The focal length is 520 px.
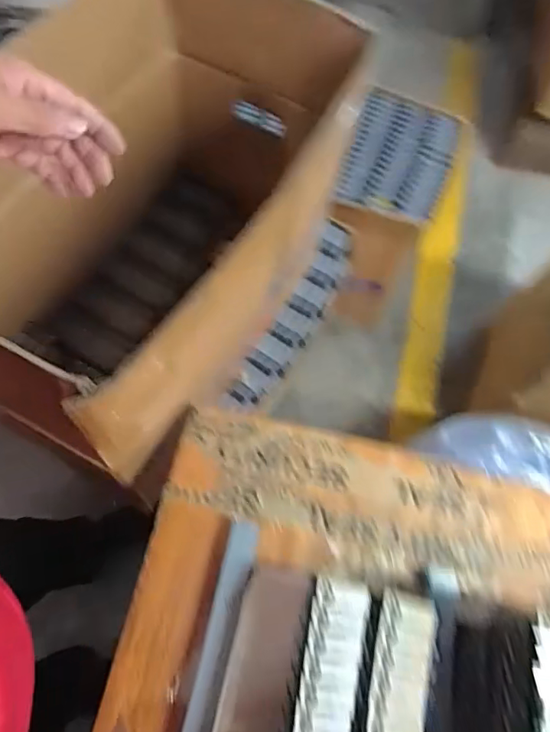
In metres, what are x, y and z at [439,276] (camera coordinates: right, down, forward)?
(0.500, -0.276, 1.634)

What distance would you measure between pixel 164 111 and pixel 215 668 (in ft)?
2.73

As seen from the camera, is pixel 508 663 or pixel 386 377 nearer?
pixel 508 663

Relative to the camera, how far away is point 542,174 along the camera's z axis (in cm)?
187.6

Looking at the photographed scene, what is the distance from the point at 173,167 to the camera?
93.9 cm

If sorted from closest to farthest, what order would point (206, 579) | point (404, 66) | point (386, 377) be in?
point (206, 579) → point (386, 377) → point (404, 66)

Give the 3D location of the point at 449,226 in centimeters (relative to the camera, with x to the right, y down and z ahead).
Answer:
(51.6, -41.6, 159.2)

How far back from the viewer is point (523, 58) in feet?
6.75

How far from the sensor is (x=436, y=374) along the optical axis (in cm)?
160.8

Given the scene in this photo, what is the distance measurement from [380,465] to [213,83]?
659 millimetres

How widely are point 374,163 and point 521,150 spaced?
92.9cm

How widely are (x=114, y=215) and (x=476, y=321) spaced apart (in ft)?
3.77

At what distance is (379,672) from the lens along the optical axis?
0.46m

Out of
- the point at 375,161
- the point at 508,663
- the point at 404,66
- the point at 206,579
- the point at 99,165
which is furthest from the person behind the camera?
the point at 404,66

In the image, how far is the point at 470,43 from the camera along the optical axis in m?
2.19

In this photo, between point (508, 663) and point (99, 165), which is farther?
point (508, 663)

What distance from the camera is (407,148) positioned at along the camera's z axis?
4.078 feet

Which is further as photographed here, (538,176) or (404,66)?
(404,66)

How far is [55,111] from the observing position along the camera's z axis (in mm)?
329

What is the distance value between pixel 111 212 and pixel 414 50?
1.98 m

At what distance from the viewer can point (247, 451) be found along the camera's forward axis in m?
0.60

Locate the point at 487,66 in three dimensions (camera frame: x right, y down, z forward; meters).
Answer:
(0.845, -1.203, 2.155)

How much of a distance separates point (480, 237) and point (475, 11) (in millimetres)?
1146
